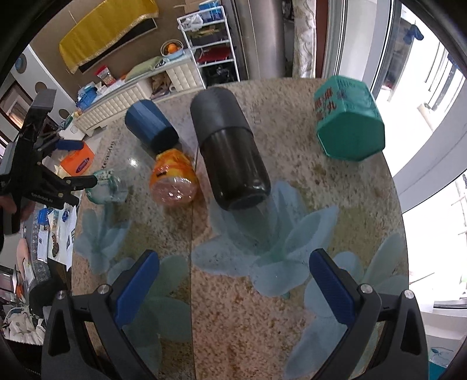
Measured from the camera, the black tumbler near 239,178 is 18.8 centimetres away.
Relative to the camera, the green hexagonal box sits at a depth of 17.3 centimetres.
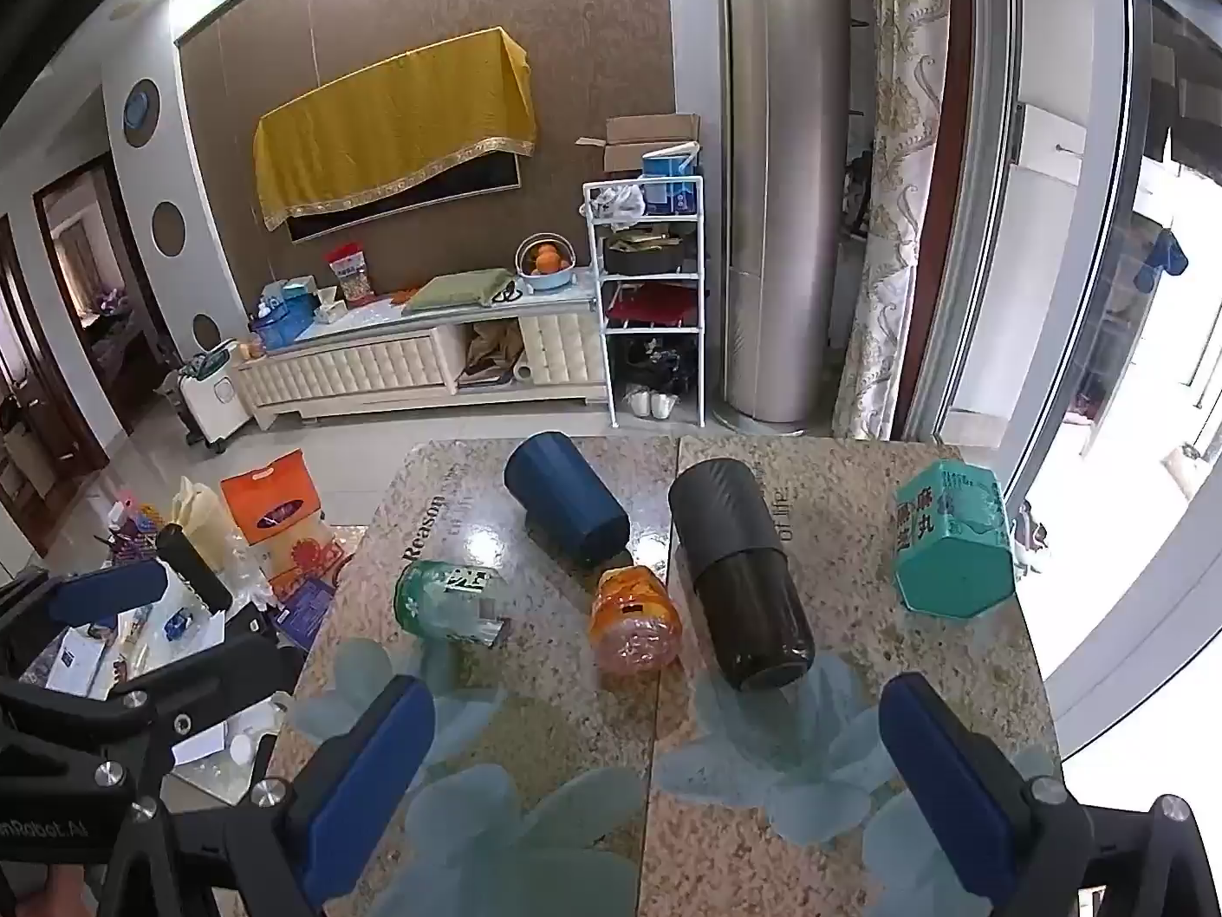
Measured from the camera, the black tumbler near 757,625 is 34.5 centimetres away.
